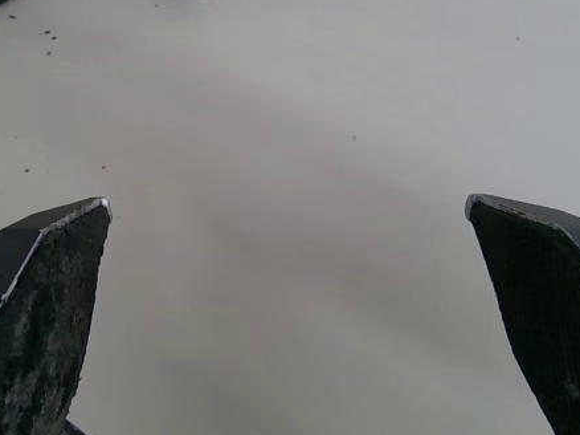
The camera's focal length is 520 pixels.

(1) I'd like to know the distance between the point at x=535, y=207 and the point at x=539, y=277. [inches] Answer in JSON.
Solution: {"value_in": 0.6}
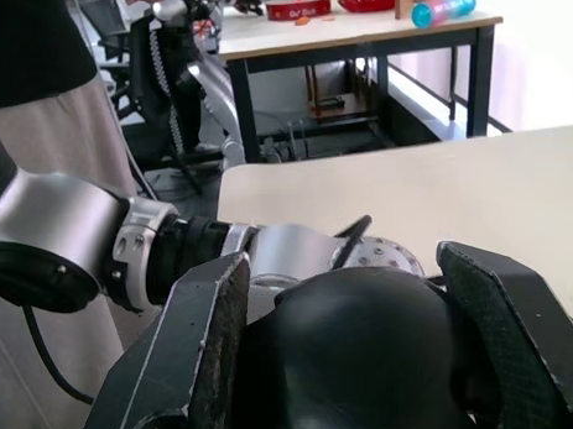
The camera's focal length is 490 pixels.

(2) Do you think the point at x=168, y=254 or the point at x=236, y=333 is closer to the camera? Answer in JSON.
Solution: {"value": "point at x=236, y=333"}
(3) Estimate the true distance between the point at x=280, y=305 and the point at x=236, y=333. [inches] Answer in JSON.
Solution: {"value_in": 0.4}
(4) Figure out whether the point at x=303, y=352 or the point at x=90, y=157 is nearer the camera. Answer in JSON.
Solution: {"value": "point at x=303, y=352"}
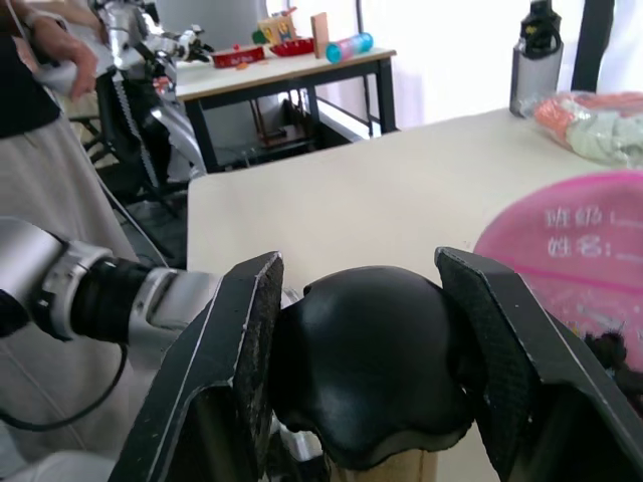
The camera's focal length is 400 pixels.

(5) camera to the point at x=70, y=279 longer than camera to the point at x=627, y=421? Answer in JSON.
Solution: {"value": true}
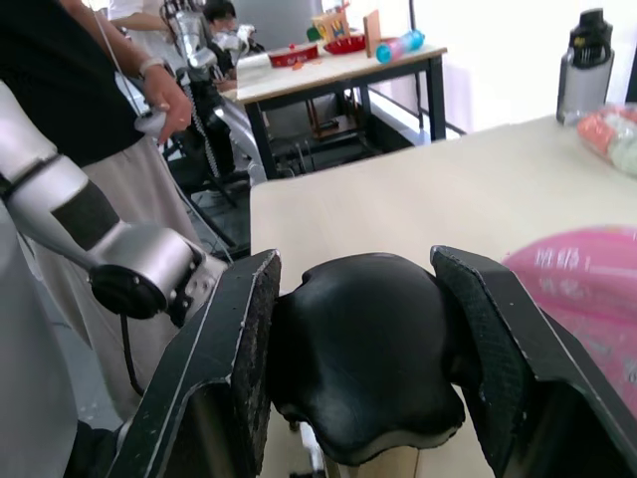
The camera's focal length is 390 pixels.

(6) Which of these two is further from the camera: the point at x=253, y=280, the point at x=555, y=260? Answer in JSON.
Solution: {"value": "point at x=555, y=260"}
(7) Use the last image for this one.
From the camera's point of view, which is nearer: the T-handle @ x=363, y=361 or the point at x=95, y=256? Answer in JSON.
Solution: {"value": "T-handle @ x=363, y=361"}
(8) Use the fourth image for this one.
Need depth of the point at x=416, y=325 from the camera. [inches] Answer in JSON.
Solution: {"value_in": 2.9}
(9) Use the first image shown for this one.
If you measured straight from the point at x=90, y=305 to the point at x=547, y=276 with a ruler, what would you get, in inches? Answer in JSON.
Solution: {"value_in": 2.9}
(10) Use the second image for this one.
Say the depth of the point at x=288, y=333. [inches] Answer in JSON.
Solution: {"value_in": 3.1}
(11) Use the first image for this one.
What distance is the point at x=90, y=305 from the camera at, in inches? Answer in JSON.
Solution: {"value_in": 3.5}
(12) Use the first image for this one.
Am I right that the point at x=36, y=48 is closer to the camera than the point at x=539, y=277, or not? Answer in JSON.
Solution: {"value": false}
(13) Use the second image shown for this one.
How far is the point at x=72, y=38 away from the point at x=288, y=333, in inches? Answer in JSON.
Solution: {"value_in": 29.7}
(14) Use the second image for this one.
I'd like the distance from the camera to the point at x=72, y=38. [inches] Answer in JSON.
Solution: {"value_in": 27.9}
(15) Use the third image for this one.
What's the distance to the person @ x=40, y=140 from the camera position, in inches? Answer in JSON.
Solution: {"value_in": 25.5}
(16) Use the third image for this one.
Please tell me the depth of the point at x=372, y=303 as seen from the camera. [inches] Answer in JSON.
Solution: {"value_in": 3.1}
